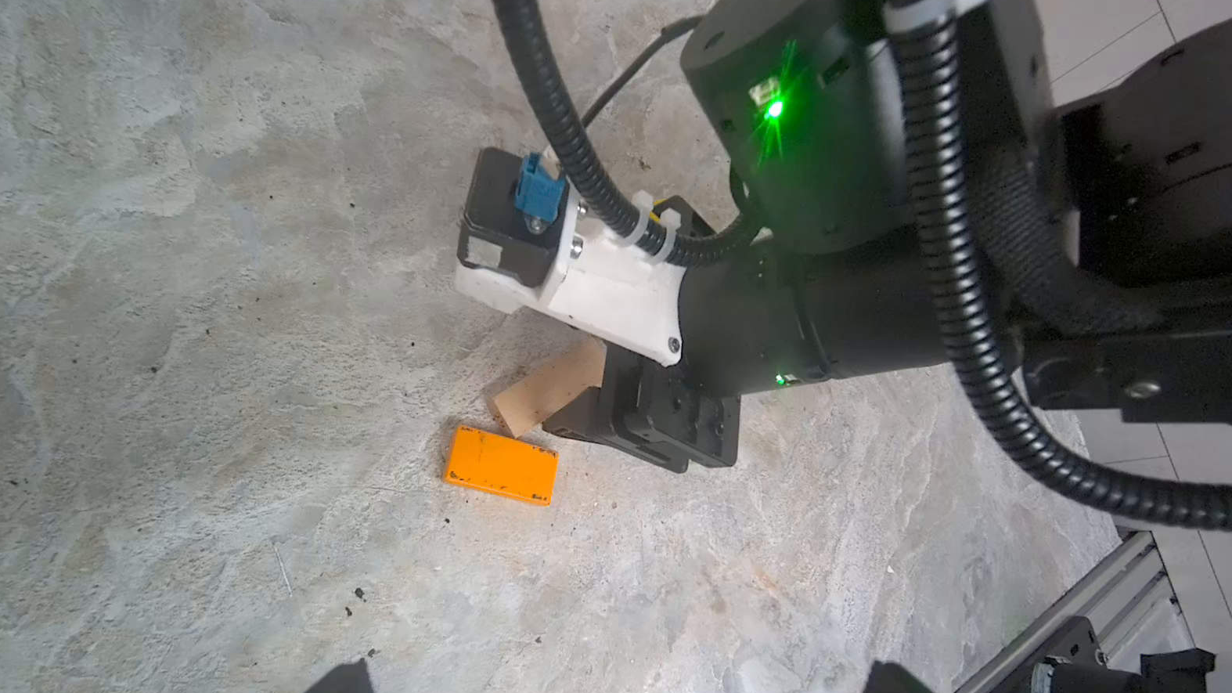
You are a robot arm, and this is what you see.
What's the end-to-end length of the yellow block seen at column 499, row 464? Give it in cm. 5.7
